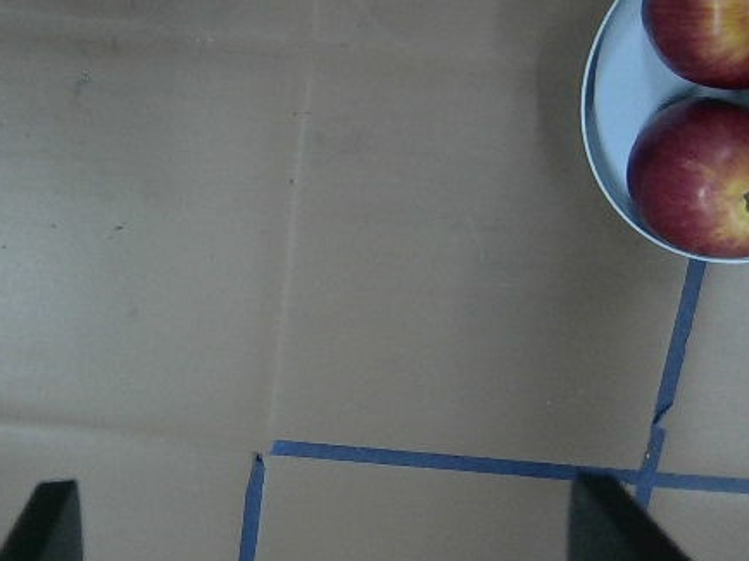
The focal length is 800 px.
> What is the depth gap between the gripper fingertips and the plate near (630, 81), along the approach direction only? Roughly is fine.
That'd be 279mm.
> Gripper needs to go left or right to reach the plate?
Right!
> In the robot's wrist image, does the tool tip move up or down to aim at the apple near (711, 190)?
Up, toward the apple near (711, 190).
